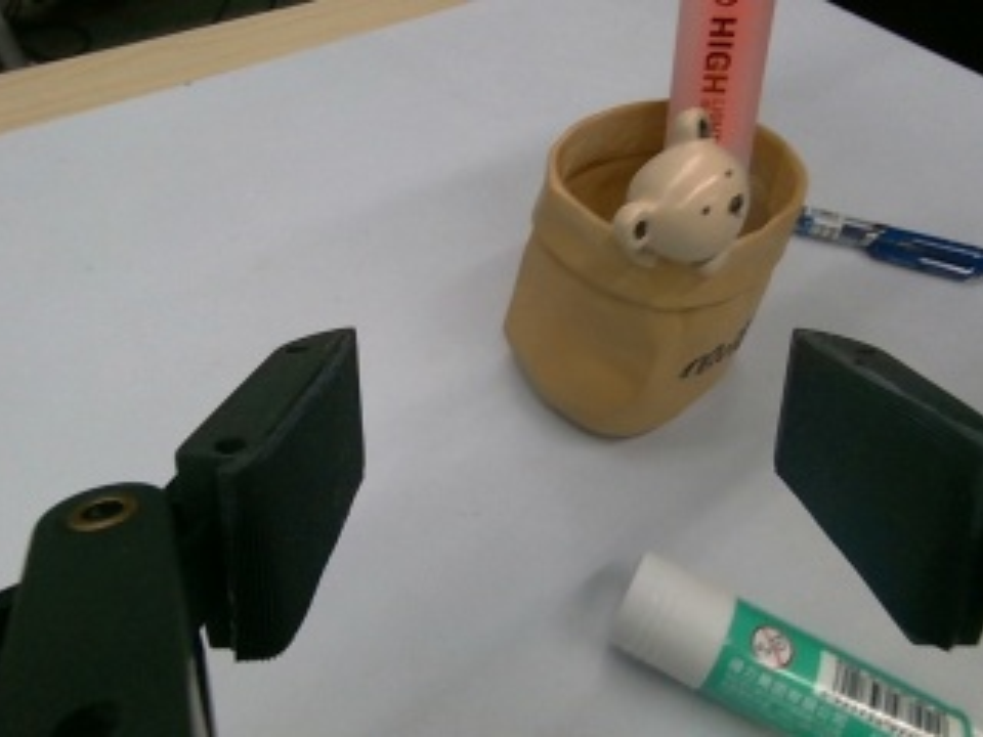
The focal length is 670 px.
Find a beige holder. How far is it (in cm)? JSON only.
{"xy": [625, 330], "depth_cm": 18.2}
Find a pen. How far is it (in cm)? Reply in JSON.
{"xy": [920, 253], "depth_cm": 28.1}
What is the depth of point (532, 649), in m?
0.176
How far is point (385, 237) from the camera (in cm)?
27.3
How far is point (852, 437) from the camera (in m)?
0.090
